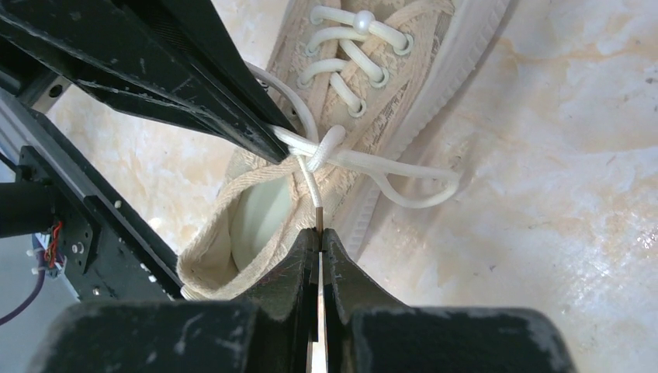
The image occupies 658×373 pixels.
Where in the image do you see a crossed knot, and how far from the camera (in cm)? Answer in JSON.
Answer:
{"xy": [318, 151], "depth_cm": 13.4}

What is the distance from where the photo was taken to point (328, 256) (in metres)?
0.106

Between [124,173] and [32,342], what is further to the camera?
[32,342]

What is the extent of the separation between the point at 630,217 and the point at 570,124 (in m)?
0.047

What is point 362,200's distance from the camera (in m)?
0.182

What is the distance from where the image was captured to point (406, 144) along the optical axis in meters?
0.167

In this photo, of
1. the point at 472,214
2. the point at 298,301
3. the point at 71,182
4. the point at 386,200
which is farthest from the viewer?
the point at 71,182

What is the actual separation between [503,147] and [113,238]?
386mm

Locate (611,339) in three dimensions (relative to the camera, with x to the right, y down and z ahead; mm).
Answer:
(129, 69, 151)

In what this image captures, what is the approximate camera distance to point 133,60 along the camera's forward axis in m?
0.095

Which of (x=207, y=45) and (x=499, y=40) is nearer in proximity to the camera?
(x=207, y=45)

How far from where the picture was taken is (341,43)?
15.0cm

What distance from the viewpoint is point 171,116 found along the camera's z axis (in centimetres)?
14.3

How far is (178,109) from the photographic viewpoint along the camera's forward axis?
140 mm

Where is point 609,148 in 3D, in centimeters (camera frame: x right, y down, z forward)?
(12.3, -1.8, 14.6)

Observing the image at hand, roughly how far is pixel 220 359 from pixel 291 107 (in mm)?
137

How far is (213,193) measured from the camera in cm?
27.8

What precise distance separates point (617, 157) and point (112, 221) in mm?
433
